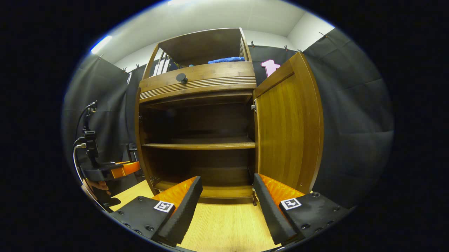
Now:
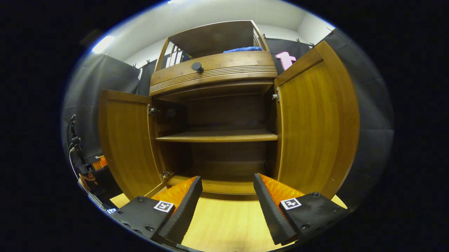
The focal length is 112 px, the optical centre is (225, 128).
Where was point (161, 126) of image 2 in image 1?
[148, 133]
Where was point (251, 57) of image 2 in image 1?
[233, 68]
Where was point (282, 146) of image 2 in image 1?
[259, 154]
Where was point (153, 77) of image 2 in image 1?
[141, 85]
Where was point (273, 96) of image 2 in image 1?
[252, 106]
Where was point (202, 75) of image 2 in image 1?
[186, 86]
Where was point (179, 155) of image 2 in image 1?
[165, 162]
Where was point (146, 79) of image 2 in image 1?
[134, 85]
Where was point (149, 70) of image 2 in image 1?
[137, 74]
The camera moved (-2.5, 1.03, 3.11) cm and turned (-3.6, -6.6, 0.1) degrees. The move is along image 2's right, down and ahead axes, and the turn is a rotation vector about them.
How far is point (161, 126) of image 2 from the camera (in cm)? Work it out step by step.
Same point in image 1: (148, 133)
Lens distortion: too large to triangulate
Estimated depth ≈ 54.1 cm
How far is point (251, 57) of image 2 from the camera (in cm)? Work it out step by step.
Same point in image 1: (233, 68)
Lens distortion: too large to triangulate
Estimated depth ≈ 36.1 cm
